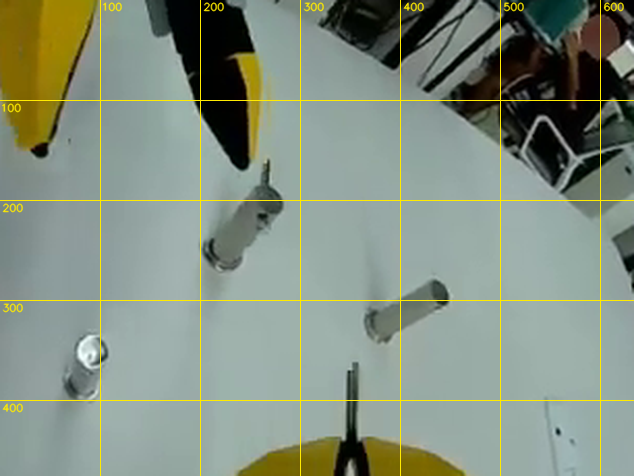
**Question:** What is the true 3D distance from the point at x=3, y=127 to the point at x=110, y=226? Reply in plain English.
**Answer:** It comes to 10.4 cm.

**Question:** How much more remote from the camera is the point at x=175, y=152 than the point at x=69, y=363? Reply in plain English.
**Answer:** Approximately 10.7 cm.

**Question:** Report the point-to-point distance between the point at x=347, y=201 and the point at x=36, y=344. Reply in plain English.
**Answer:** Roughly 26.8 cm.

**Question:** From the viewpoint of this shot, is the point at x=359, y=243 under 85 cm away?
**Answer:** yes

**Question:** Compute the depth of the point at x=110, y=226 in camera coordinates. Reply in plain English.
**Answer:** Somewhere near 23.9 cm.

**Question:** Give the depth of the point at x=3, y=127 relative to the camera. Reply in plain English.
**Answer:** It's roughly 22.1 cm from the lens.

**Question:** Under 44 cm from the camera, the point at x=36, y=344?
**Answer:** yes

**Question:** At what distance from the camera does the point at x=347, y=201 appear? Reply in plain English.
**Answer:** It's 37.5 cm away.

